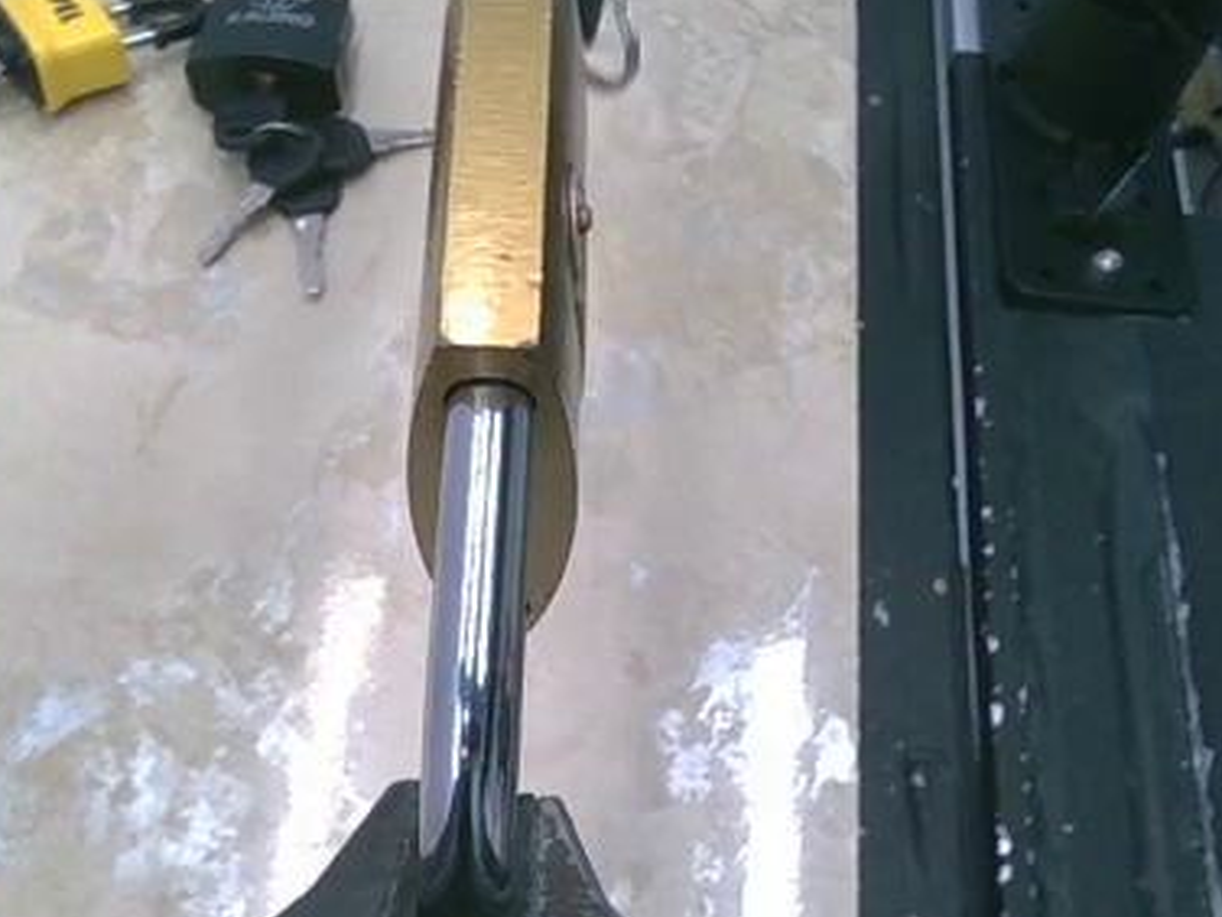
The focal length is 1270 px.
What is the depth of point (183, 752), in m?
0.369
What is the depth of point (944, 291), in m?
0.468
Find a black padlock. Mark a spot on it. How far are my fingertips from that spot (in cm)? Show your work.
Where the fingertips would meet: at (477, 825), depth: about 14.8 cm
Black padlock: at (277, 37), depth: about 45.5 cm
Ahead = object depth - fingertip depth = 45.5 - 14.8 = 30.7 cm
Right of the fingertips: about -8.9 cm
Down from the fingertips: about -23.3 cm
Straight-line distance = sqrt(ahead^2 + right^2 + down^2) = sqrt(30.7^2 + (-8.9)^2 + (-23.3)^2) = 39.6 cm
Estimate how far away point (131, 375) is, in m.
0.423
